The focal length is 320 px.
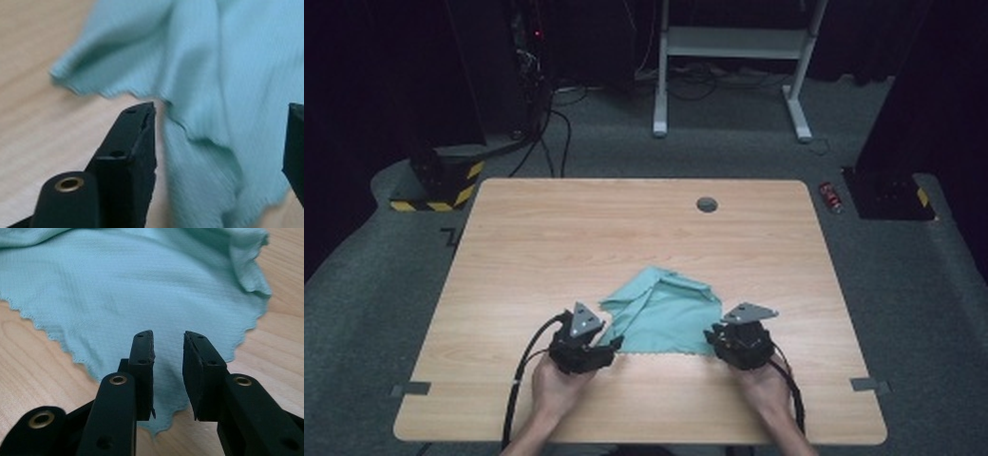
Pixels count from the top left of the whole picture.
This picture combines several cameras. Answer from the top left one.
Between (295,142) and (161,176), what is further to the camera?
(161,176)

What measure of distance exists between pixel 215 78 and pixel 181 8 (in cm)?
4.2

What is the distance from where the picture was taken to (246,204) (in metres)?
0.122

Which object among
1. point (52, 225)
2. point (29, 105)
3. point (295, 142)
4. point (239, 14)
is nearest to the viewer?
point (52, 225)

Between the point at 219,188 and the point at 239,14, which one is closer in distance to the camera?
the point at 219,188

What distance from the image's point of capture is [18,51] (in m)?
0.171

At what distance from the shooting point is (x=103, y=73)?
0.159m

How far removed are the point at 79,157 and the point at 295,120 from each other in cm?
8.8

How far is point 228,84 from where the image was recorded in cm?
15.0

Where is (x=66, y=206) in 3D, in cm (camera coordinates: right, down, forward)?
(-1.6, 1.8, 6.4)

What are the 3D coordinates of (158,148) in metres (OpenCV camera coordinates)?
(0.003, 0.015, 0.138)

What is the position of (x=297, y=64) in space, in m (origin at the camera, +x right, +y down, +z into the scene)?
(0.072, -0.025, 0.154)

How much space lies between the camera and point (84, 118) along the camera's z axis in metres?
0.148

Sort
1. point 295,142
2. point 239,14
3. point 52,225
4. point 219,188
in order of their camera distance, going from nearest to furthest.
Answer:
point 52,225 → point 295,142 → point 219,188 → point 239,14

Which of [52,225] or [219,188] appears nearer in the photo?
[52,225]

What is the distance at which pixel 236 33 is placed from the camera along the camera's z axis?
0.166 metres

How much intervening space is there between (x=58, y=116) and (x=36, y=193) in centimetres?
3.4

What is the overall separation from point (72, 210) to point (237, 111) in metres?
0.098

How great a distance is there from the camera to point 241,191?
0.409ft

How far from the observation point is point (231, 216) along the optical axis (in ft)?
0.395

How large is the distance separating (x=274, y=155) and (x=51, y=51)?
0.391 ft

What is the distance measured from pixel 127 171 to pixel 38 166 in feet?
0.251

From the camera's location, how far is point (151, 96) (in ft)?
0.497
